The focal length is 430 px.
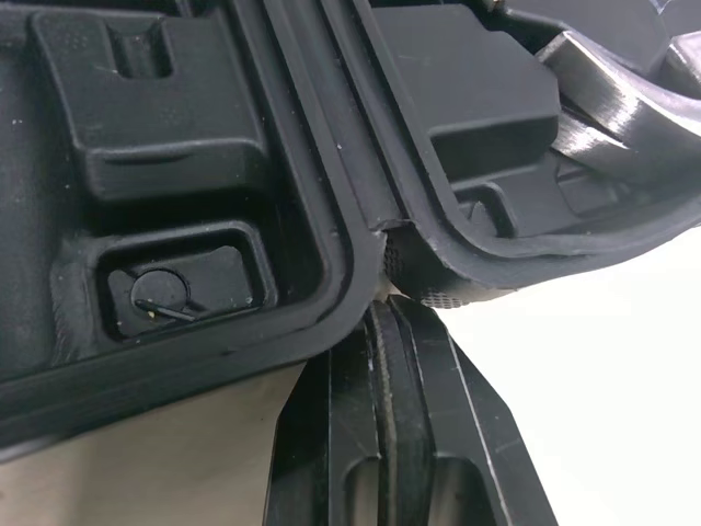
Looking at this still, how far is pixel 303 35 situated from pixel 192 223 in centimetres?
4.1

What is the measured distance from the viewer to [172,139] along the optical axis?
71 millimetres

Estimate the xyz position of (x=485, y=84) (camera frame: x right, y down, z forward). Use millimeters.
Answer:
(28, -38, 90)

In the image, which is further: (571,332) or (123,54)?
(571,332)

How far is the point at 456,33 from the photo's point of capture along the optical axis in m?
0.10

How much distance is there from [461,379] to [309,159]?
0.04 meters

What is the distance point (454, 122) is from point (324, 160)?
0.03 meters

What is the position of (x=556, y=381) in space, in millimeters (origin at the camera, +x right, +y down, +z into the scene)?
(54, 31, 113)

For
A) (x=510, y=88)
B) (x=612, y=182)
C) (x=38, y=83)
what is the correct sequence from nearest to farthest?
(x=38, y=83) → (x=510, y=88) → (x=612, y=182)

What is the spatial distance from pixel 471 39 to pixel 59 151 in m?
0.09

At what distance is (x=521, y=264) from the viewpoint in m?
0.07

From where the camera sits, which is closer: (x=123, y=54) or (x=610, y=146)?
(x=123, y=54)

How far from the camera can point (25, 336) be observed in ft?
0.21

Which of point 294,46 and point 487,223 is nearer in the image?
point 294,46

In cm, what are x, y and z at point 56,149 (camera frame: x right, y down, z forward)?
(-4.9, -1.9, 7.0)

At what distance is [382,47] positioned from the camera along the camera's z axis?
80 millimetres

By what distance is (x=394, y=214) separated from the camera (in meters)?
0.07

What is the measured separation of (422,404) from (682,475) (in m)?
0.10

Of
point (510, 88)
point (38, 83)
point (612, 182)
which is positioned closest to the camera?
point (38, 83)

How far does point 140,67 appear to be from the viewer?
0.08 metres

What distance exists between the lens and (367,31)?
80mm

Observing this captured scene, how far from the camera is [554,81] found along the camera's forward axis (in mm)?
102
